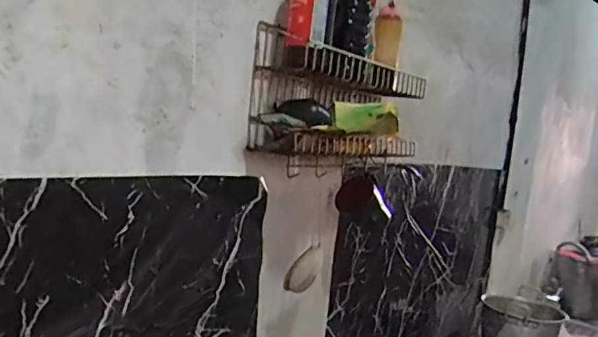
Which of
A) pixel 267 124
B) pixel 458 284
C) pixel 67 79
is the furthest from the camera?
pixel 458 284

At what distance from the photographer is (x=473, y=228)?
1567mm

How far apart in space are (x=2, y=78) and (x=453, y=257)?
123.6 cm

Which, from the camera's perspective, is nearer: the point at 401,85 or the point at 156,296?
the point at 156,296

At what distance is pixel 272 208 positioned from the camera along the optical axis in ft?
2.822

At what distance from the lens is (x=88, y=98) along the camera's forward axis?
0.601 meters

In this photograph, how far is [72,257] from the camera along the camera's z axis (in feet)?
2.020

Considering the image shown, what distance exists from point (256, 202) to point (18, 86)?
1.290ft

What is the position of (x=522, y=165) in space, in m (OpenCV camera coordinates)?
(0.686, -0.008, 1.624)

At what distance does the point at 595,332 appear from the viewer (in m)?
1.665

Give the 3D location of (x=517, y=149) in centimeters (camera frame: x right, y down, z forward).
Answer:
(68.5, -6.0, 165.9)

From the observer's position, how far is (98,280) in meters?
0.644

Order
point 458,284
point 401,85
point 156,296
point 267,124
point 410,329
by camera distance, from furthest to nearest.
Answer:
point 458,284 > point 410,329 > point 401,85 > point 267,124 > point 156,296

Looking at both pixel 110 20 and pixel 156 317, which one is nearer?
pixel 110 20

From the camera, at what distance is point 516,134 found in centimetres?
162.6

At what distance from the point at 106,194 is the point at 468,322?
4.403 ft

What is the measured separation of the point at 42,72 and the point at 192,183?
0.249 meters

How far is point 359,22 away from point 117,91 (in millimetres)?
397

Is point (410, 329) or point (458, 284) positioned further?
point (458, 284)

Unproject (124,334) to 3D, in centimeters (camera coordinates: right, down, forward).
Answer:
(-22.5, 21.3, 67.8)

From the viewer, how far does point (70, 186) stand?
60.1 centimetres

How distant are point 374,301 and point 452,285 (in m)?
0.417

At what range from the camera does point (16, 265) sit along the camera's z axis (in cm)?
57.0
